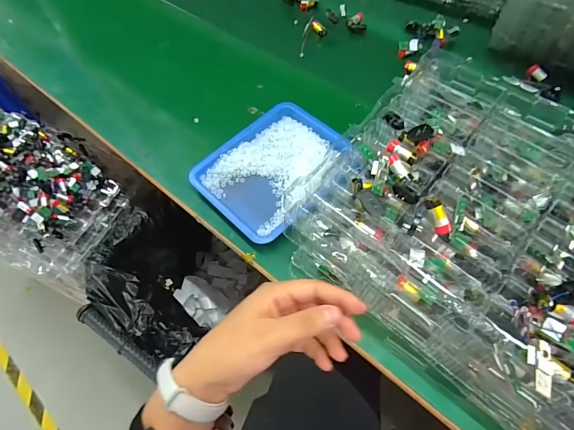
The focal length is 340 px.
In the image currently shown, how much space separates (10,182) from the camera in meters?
0.767

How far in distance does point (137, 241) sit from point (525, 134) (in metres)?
0.708

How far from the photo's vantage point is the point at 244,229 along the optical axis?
1.548ft

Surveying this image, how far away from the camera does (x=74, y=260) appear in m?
0.733

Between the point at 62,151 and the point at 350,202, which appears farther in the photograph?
the point at 62,151

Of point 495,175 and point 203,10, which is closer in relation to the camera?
point 495,175

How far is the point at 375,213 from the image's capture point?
37.3cm

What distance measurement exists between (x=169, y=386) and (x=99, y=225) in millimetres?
603

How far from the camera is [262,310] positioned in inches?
11.11

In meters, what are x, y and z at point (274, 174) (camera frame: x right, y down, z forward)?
(-0.020, -0.063, 0.529)

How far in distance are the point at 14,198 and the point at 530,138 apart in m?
0.957

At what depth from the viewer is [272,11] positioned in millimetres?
780

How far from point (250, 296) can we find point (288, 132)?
13.44 inches

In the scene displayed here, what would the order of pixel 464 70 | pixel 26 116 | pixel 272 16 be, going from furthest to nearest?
pixel 26 116 > pixel 272 16 > pixel 464 70

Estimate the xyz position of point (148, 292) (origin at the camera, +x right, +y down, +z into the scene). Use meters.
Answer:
(-0.281, 0.158, 0.696)

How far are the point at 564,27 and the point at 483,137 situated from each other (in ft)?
1.078

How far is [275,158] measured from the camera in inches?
21.16

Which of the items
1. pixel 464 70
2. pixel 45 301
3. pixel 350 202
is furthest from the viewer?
pixel 45 301

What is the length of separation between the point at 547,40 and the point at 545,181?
0.361 metres

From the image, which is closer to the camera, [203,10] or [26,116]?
[203,10]

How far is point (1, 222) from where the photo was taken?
768 millimetres

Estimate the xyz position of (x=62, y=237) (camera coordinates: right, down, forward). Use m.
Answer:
(-0.478, 0.049, 0.729)

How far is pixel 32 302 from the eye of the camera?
1.351 m
